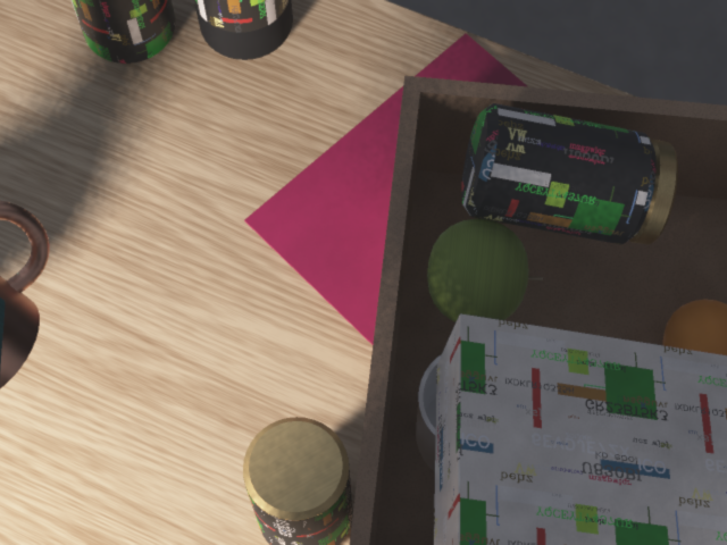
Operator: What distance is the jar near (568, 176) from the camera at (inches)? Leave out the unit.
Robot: 35.9
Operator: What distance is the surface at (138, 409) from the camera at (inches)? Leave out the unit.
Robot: 40.5
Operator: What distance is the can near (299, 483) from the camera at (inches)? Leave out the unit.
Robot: 34.6
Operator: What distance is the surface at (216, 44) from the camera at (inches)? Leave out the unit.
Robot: 44.7
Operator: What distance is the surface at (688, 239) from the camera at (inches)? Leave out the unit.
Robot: 42.1
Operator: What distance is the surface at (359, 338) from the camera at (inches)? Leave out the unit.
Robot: 41.2
